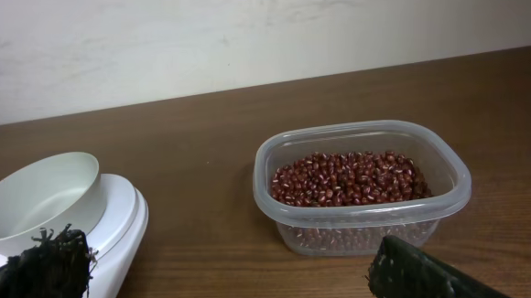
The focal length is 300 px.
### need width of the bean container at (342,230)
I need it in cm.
roughly 15.6 cm

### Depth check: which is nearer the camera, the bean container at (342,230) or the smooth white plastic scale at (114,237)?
Closer: the bean container

